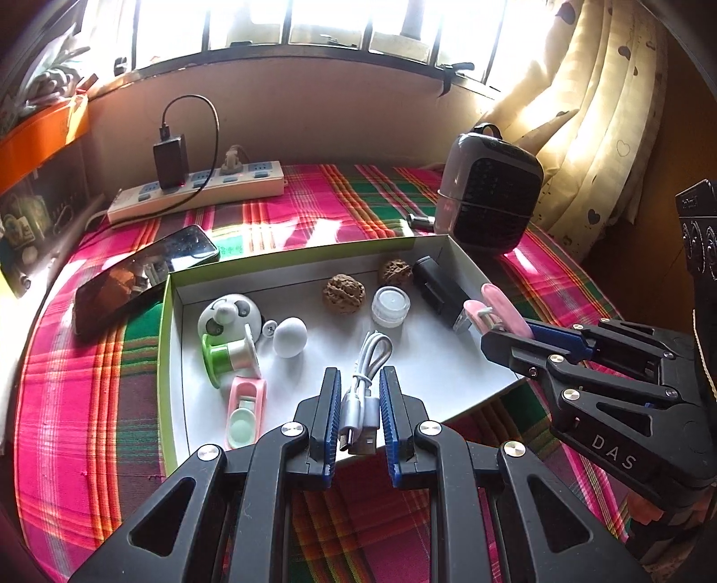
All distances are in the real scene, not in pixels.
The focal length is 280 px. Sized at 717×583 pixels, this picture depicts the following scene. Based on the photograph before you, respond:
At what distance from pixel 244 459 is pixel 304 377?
10.0cm

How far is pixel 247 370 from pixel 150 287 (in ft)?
0.411

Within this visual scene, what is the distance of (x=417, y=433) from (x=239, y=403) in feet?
0.324

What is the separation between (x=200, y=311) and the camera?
185 millimetres

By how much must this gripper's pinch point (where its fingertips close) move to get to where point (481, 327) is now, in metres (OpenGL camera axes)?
(0.071, 0.022, -0.018)

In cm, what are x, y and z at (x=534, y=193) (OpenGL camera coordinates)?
(19.0, 12.0, -23.7)

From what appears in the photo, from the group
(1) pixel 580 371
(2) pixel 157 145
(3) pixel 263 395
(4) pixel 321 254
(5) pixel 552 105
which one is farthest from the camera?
(5) pixel 552 105

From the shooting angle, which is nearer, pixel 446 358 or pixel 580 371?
pixel 580 371

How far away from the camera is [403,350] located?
193 mm

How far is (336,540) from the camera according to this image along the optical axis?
0.105 metres

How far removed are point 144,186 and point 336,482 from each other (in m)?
0.422

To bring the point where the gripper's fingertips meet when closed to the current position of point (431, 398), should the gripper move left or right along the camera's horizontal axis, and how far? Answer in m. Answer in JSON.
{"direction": "right", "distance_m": 0.049}

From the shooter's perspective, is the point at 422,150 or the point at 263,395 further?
the point at 422,150

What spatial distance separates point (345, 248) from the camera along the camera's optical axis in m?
0.211

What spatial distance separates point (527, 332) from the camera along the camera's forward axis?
131 mm

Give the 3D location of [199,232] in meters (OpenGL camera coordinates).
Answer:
(-0.160, 0.073, -0.239)

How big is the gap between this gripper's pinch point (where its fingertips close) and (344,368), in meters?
0.048

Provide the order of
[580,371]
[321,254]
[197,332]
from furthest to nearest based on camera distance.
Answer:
[321,254]
[197,332]
[580,371]

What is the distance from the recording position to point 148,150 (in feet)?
1.060

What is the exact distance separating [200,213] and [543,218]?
77.3cm

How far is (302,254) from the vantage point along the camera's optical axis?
199mm

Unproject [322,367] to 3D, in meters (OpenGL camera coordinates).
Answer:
(-0.023, -0.040, -0.174)

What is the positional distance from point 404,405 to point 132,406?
0.173 metres

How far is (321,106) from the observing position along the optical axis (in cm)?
38.3

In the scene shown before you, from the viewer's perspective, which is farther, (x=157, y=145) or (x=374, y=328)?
(x=157, y=145)

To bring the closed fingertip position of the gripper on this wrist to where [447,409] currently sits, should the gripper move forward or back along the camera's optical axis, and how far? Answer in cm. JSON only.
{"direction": "forward", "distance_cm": 3.5}

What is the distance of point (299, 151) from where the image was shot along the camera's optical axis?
0.433m
